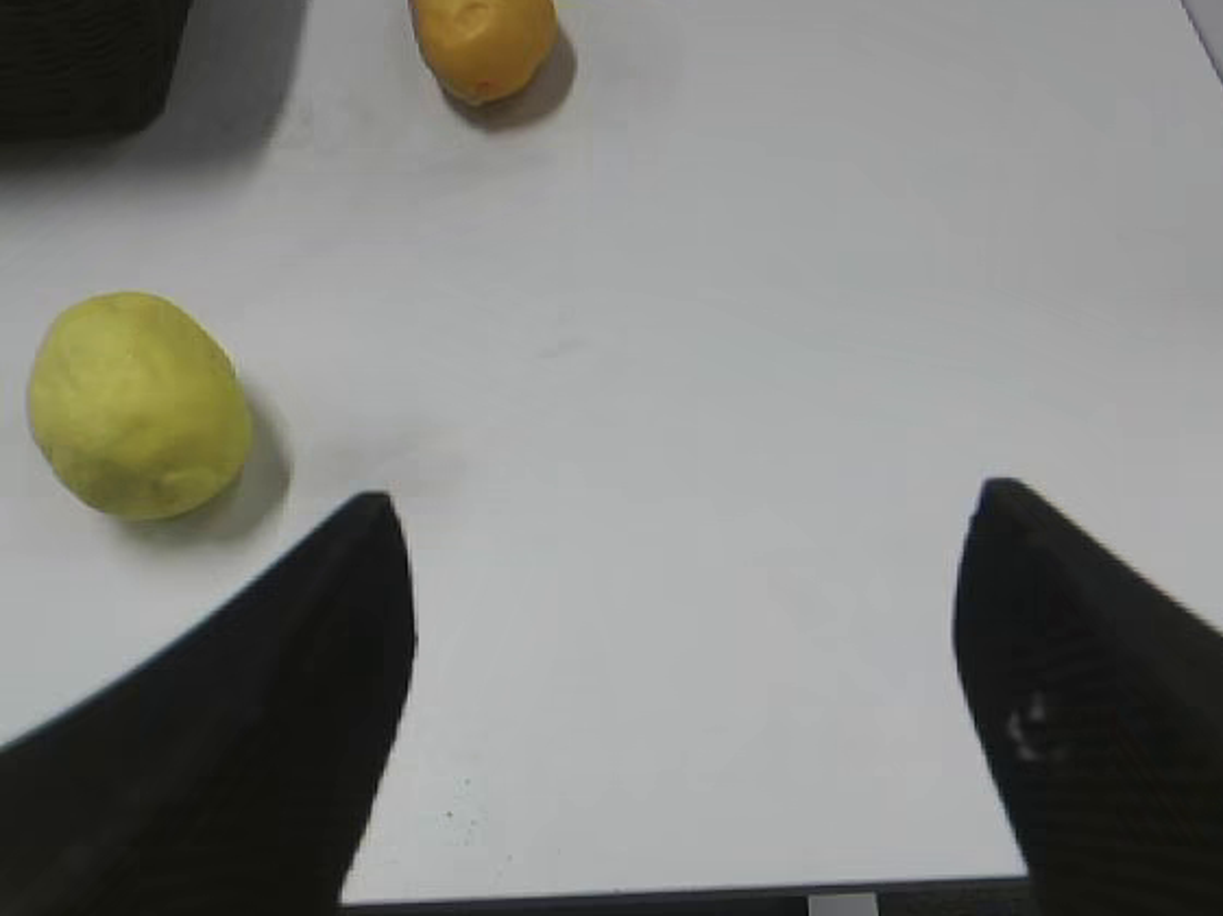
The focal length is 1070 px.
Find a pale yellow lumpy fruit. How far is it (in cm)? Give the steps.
Position in the image: (138, 408)
Edge pixels: (83, 301), (189, 513)
Size in pixels = sqrt((189 - 83)**2 + (513 - 301)**2) = 237 px
True size ~ 7.4 cm
Distance from the camera = focal length * true size / size in pixels = 1070 * 7.4 / 237 = 33.4 cm
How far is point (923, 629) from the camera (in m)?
0.344
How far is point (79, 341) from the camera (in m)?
0.327
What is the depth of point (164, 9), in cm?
43.9
